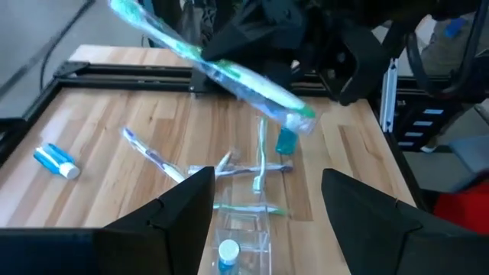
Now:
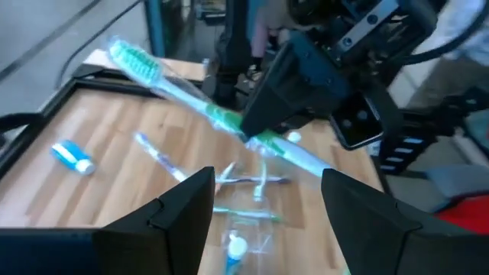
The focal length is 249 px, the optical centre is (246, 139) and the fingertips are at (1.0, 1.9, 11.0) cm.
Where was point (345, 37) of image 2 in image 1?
out of view
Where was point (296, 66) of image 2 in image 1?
[261, 10]
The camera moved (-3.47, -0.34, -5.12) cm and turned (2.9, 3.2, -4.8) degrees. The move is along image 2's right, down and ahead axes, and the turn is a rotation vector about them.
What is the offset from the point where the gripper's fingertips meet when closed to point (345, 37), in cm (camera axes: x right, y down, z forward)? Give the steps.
Same point in image 1: out of view, so can't triangulate
Depth by eye ~ 16.4 cm
Right of the camera = (x - centre x) * depth / focal length = (345 - 246) * 16.4 / 249 = 6.5 cm
Down from the camera = (y - centre y) * depth / focal length = (37 - 139) * 16.4 / 249 = -6.7 cm
From the fingertips = (right, down, depth) - fingertips = (6.5, -6.7, 16.4) - (1.0, 1.9, 11.0) = (5.5, -8.6, 5.4) cm
Would closing now pinch that exact spot? no
